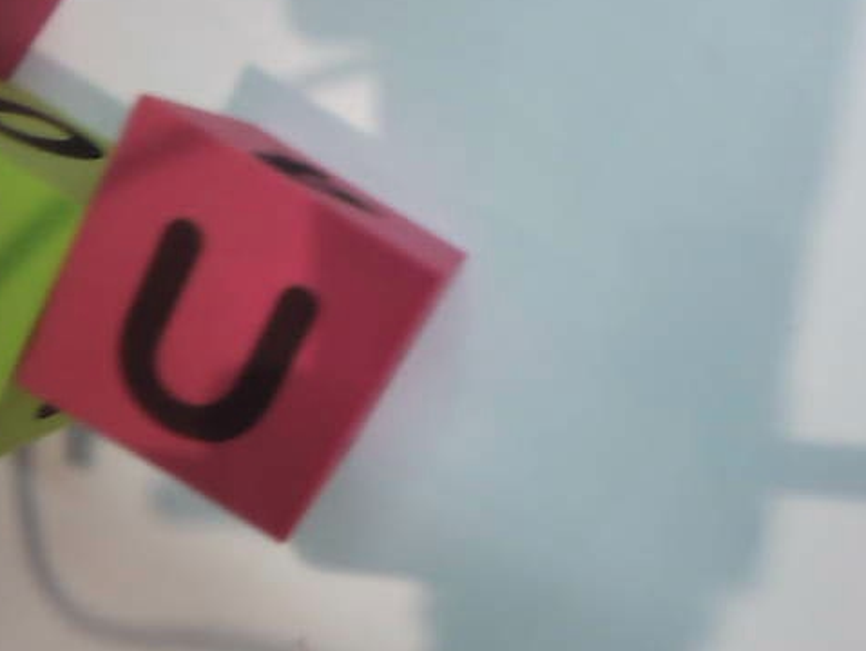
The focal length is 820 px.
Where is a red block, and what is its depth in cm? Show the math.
Location: (240, 301)
Opposite edges: (83, 223), (376, 398)
Apparent size = sqrt((376 - 83)^2 + (398 - 223)^2) = 341 px
Physical size ≈ 5.0 cm
Distance = focal length * physical size / apparent size = 820 * 5.0 / 341 = 12.0 cm
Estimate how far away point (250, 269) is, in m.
0.119
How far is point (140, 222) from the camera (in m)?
0.120
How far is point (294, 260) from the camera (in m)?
0.117
